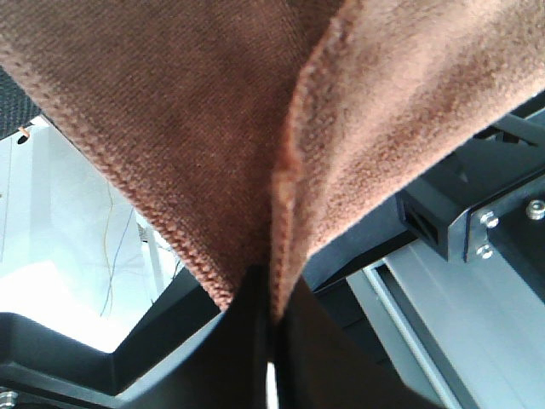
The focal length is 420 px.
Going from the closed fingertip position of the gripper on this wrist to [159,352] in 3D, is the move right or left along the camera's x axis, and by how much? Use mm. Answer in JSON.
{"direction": "left", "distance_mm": 67}

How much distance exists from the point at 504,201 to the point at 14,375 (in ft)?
0.864

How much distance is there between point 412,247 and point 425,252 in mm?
11

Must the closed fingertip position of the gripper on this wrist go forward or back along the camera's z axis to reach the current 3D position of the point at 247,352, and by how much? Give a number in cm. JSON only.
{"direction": "back", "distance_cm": 4.6}

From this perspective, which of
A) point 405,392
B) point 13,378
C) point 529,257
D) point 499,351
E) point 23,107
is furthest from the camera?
point 499,351

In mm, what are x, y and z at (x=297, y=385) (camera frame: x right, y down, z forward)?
(4, 31, 65)

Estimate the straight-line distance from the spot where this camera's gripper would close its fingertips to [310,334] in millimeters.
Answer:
40

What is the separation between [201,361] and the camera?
2.82 inches

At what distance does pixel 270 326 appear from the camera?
0.097 meters

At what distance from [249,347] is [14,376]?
0.174 meters

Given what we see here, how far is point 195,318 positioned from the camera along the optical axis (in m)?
0.265

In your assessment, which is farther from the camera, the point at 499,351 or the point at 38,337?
the point at 499,351

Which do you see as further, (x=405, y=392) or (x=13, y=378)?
(x=13, y=378)

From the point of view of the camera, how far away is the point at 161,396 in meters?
0.060

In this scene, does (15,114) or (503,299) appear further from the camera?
(503,299)

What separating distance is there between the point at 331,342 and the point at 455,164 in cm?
21.8

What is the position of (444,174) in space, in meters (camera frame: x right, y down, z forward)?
(0.108, -0.007, 0.262)

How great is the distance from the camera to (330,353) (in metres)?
0.075

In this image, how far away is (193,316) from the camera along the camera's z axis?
26.6 centimetres

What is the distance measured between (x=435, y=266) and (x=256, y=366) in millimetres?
323

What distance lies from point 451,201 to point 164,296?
7.55 inches

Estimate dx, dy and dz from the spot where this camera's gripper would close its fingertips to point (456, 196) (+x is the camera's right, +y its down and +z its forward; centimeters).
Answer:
(10.9, -2.6, 12.6)

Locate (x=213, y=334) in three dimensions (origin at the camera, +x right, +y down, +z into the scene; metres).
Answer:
(-0.011, 0.029, 0.081)

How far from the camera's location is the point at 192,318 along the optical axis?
26.6cm

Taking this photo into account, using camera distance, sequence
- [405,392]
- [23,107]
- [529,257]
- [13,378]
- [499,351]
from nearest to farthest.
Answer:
[405,392], [23,107], [13,378], [529,257], [499,351]

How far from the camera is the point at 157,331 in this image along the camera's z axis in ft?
0.869

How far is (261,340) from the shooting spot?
81mm
